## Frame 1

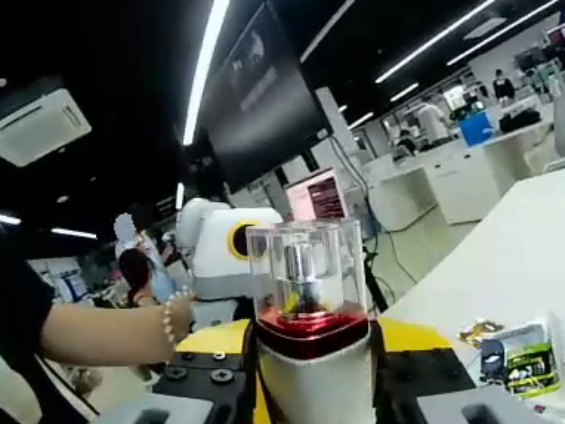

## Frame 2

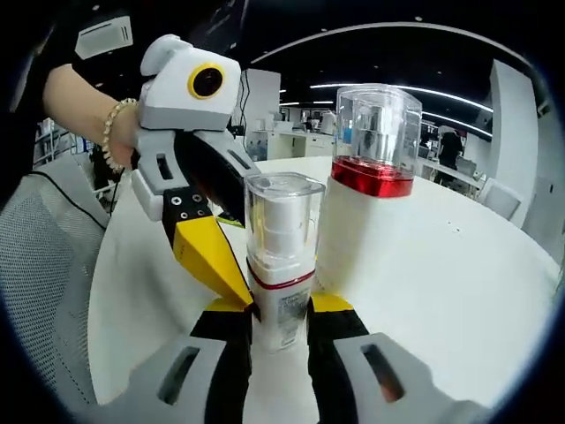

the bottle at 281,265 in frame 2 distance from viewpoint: 0.073 m
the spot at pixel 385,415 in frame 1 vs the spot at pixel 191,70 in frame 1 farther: The spot at pixel 191,70 in frame 1
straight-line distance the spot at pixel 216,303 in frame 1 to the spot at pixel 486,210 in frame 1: 2.967 m
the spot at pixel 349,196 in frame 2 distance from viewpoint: 0.080 m
